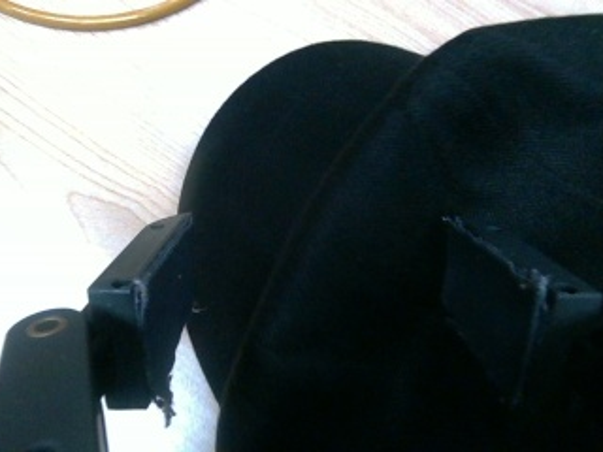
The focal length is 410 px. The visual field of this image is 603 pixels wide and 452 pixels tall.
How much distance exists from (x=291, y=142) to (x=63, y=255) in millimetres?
98

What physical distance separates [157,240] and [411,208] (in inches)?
2.53

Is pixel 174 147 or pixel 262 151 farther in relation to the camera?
pixel 174 147

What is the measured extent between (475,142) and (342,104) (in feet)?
0.160

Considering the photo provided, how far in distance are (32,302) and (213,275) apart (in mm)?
71

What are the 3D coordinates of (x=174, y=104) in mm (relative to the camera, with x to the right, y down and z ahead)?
(-55, -52, 173)

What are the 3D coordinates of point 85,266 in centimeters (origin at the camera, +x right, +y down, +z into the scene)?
(-8.3, 1.6, 15.3)

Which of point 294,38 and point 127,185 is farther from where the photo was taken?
point 294,38

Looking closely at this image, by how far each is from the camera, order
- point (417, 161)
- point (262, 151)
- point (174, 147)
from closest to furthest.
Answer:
point (417, 161)
point (262, 151)
point (174, 147)

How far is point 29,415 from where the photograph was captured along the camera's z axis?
0.159ft

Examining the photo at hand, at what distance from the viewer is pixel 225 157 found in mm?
152

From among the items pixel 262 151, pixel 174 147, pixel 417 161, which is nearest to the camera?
pixel 417 161

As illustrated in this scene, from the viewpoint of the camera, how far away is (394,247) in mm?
107

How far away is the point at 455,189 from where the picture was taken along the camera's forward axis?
0.114m

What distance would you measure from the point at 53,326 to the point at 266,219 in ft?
0.269

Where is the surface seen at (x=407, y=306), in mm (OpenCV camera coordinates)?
(28, 21, 110)

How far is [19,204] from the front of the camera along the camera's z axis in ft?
0.507

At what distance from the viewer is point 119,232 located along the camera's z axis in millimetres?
158

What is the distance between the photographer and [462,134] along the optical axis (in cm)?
11.3

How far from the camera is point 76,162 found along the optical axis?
161 mm

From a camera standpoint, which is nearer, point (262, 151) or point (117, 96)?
point (262, 151)

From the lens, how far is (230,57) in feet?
0.598

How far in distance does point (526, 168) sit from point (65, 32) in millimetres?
190
